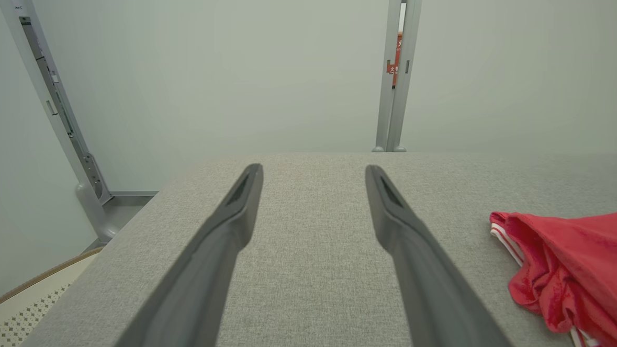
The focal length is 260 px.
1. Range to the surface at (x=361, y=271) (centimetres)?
25.5
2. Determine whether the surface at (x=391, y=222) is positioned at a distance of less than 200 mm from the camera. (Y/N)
Y.
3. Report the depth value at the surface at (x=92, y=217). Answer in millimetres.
673
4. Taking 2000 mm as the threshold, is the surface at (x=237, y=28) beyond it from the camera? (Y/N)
N.
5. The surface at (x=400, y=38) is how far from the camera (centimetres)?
66.2
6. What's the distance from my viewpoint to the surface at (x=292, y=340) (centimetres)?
20.7
